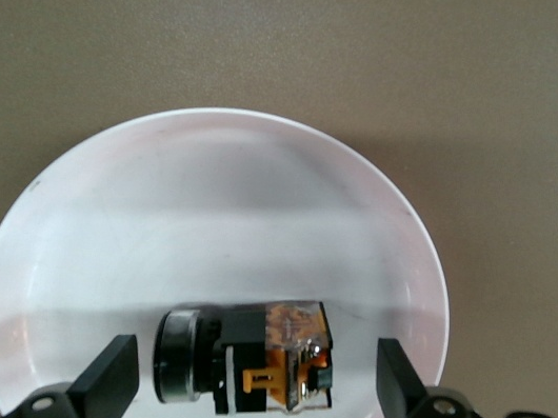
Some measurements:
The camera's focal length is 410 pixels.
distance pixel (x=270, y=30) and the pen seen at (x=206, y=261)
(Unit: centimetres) Not visible
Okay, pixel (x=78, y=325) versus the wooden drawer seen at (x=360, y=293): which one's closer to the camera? Not in this picture
Report the depth value at pixel (x=534, y=194). (Unit: centimetres) 17.2 cm
Range to the orange switch (centimetres)? 14.7 cm
